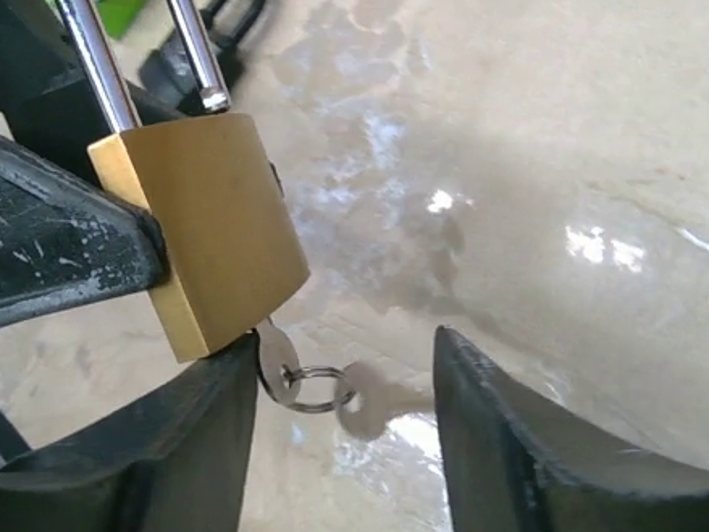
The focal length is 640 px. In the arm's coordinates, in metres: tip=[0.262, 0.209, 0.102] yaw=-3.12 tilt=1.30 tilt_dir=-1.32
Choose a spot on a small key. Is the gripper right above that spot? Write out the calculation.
Small key: at (278, 359)
Going straight down, the gripper lands at: (341, 341)
Error right in the picture ~ -0.017 m
Error up in the picture ~ -0.003 m
Picture right, in the arm's axes = (cos(yaw), sin(yaw)) = (cos(-3.12), sin(-3.12)) = (-1.000, -0.022)
Picture up, in the arm's axes = (-sin(yaw), cos(yaw)) = (0.022, -1.000)
Move = error right * picture right + error up * picture up = -0.017 * (-1.000, -0.022) + (-0.003) * (0.022, -1.000) = (0.017, 0.003) m
Target = tip + move = (0.262, 0.209) + (0.017, 0.003) = (0.279, 0.212) m
Length of the move = sqrt(0.017**2 + 0.003**2) = 0.017 m
Lined up (within 0.02 m)? 0.017 < 0.02, so yes
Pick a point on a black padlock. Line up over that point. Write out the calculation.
Black padlock: at (167, 76)
Going straight down, the gripper lands at: (341, 341)
Error right in the picture ~ -0.163 m
Error up in the picture ~ 0.176 m
Picture right, in the arm's axes = (cos(yaw), sin(yaw)) = (cos(-3.12), sin(-3.12)) = (-1.000, -0.022)
Picture up, in the arm's axes = (-sin(yaw), cos(yaw)) = (0.022, -1.000)
Move = error right * picture right + error up * picture up = -0.163 * (-1.000, -0.022) + 0.176 * (0.022, -1.000) = (0.167, -0.172) m
Target = tip + move = (0.262, 0.209) + (0.167, -0.172) = (0.429, 0.037) m
Length of the move = sqrt(0.167**2 + (-0.172)**2) = 0.240 m
Lined up before the move (within 0.02 m)? 0.240 >= 0.02, so no
